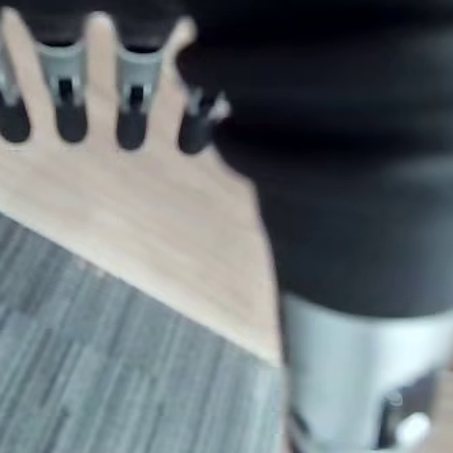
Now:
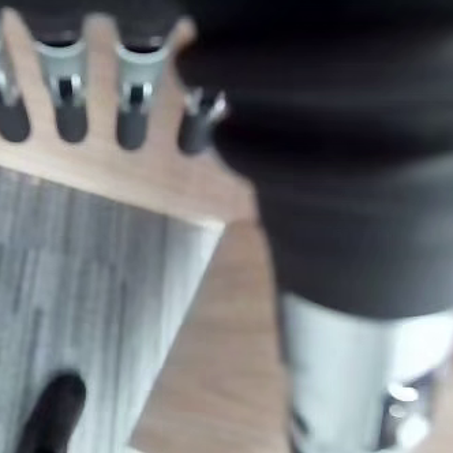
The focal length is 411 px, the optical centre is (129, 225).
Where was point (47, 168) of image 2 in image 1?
[112, 261]
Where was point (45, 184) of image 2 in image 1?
[109, 279]
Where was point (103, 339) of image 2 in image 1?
out of view
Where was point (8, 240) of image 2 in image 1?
[58, 327]
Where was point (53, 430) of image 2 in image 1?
out of view
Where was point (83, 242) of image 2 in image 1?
[131, 346]
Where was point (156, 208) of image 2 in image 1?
[215, 327]
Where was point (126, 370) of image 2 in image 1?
out of view
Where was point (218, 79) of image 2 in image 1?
on the gripper
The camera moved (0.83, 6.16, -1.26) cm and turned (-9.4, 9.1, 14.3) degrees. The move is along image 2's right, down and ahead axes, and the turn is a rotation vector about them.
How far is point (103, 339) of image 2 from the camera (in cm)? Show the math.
Same point in image 1: out of view, so can't triangulate
Estimated depth ~ 65.1 cm
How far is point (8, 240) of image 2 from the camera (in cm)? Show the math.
Same point in image 1: (58, 327)
Lens distortion: small
Without the rotation = (58, 327) rotated by (9.4, -9.1, -14.3) degrees = (12, 283)
Parallax in y = 283 - 240 = 43 px
Pixels from centre = 283 - 225 = 58 px
Depth = (focal length * move down - pixels from centre * move ahead) / parallax = (411 * 6.16 - 58 * (-1.26)) / 43 = (2531.76 - (-73.08)) / 43 = 2604.84 / 43 = 60.6 cm
